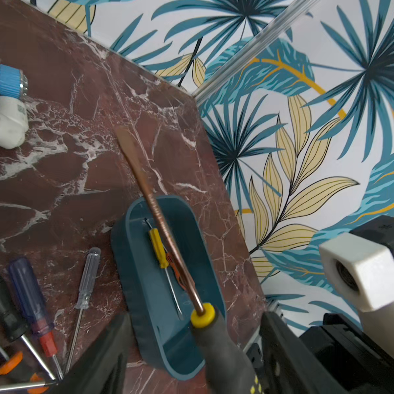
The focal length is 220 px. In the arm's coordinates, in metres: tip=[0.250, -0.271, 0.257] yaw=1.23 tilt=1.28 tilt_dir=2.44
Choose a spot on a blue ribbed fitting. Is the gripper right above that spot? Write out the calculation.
Blue ribbed fitting: pixel (11, 80)
Where the gripper would land: (8, 350)
Gap right in the picture ≈ -0.123 m
Gap up in the picture ≈ 0.266 m
Picture right, in the arm's axes = (cos(yaw), sin(yaw)) = (cos(1.23), sin(1.23)) = (0.334, 0.942)
Picture up, in the arm's axes = (-sin(yaw), cos(yaw)) = (-0.942, 0.334)
Move = gap right · picture right + gap up · picture up = -0.123 · (0.334, 0.942) + 0.266 · (-0.942, 0.334) = (-0.292, -0.027) m
Target = tip + move = (0.250, -0.271) + (-0.292, -0.027) = (-0.042, -0.298) m
Length of the move = √((-0.292)² + (-0.027)²) = 0.293 m
Lined up (within 0.02 m)? 0.293 ≥ 0.02, so no
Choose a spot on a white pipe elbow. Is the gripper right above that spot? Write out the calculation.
White pipe elbow: pixel (1, 124)
Where the gripper would land: (8, 350)
Gap right in the picture ≈ -0.103 m
Gap up in the picture ≈ 0.196 m
Picture right, in the arm's axes = (cos(yaw), sin(yaw)) = (cos(1.23), sin(1.23)) = (0.334, 0.942)
Picture up, in the arm's axes = (-sin(yaw), cos(yaw)) = (-0.942, 0.334)
Move = gap right · picture right + gap up · picture up = -0.103 · (0.334, 0.942) + 0.196 · (-0.942, 0.334) = (-0.219, -0.032) m
Target = tip + move = (0.250, -0.271) + (-0.219, -0.032) = (0.031, -0.303) m
Length of the move = √((-0.219)² + (-0.032)²) = 0.221 m
Lined up (within 0.02 m)? 0.221 ≥ 0.02, so no
